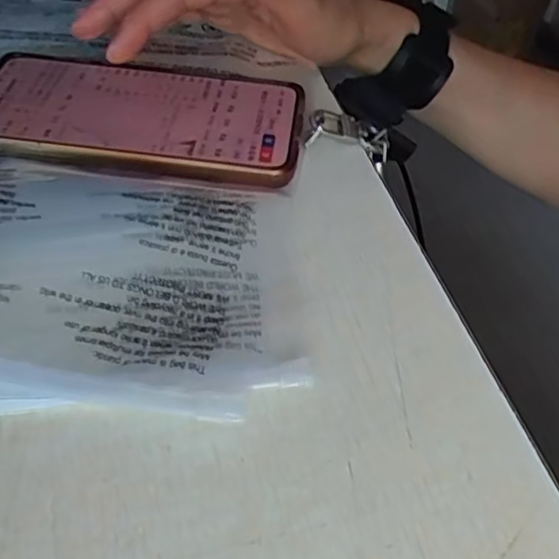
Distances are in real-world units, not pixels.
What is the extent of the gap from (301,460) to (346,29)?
0.222 meters

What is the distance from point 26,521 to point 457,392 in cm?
14.5

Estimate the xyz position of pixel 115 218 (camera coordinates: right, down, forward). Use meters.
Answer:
(-0.066, -0.024, 0.248)

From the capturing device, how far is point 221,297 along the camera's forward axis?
0.773ft

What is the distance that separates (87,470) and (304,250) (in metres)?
0.119

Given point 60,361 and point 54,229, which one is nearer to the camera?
point 60,361

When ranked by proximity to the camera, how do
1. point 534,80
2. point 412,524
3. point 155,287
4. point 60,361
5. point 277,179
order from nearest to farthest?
1. point 412,524
2. point 60,361
3. point 155,287
4. point 277,179
5. point 534,80

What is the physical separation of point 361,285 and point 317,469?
82mm

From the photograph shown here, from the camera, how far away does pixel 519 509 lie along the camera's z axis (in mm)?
192

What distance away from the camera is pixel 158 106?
30.6cm

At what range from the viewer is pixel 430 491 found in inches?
7.68

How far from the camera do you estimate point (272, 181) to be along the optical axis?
0.283 m

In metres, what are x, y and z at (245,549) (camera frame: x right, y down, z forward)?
(-0.010, 0.078, 0.181)

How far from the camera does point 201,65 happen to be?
35.4cm

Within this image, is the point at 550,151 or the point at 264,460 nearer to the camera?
the point at 264,460

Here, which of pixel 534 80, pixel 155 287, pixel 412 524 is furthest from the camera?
pixel 534 80

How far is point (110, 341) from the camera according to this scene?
0.217m

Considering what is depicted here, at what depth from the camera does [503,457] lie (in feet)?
0.667

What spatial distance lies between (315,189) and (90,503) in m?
0.162

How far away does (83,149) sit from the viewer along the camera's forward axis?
0.282 metres

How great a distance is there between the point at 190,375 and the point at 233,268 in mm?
52

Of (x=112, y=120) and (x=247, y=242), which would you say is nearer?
(x=247, y=242)

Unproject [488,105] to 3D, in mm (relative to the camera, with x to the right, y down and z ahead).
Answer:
(125, -104, 379)
